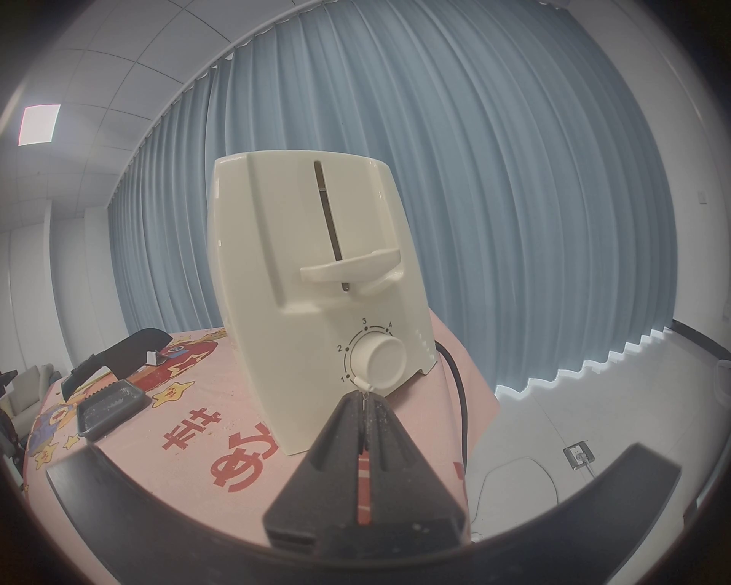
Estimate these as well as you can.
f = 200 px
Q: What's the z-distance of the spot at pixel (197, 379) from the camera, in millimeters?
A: 194
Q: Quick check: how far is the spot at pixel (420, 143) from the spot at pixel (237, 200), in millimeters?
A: 933
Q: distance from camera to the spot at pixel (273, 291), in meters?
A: 0.081
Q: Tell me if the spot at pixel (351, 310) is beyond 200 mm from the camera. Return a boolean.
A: false
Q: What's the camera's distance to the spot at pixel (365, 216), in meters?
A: 0.114
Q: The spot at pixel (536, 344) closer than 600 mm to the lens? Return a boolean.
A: false
